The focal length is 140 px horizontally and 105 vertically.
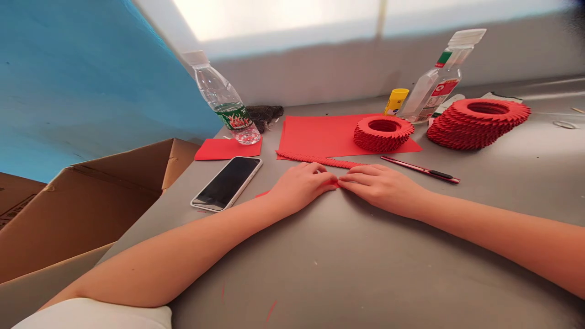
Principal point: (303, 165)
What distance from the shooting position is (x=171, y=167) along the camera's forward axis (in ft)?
1.400

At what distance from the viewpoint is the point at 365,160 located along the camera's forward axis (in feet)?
0.973

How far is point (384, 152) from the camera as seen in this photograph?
311 mm

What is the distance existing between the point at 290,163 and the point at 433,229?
0.867ft

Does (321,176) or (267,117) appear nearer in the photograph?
(321,176)

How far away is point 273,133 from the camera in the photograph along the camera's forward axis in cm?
41.4

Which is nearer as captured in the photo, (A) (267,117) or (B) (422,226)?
(B) (422,226)

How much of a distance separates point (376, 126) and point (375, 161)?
0.116 meters

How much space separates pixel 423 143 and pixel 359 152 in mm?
153

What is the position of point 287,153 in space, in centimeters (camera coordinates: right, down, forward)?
(-3.6, -3.7, 32.8)

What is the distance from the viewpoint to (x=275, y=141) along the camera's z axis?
1.271 ft

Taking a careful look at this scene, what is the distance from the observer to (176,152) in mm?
488

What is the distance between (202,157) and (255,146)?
0.125 m

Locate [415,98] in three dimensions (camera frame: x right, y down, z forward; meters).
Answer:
(0.282, -0.225, 0.363)

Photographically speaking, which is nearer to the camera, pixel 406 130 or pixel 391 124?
pixel 406 130

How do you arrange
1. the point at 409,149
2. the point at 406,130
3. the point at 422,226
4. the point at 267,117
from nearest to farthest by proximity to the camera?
the point at 422,226 → the point at 406,130 → the point at 409,149 → the point at 267,117

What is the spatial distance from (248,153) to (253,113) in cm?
20.0

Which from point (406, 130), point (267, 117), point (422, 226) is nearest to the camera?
point (422, 226)

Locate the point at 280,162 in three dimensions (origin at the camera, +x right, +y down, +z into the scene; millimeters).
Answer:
(-51, -8, 320)

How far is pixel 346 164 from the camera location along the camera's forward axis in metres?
0.286

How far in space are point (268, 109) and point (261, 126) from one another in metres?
0.094

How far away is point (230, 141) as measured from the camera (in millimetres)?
390

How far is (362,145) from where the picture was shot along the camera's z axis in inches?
12.48
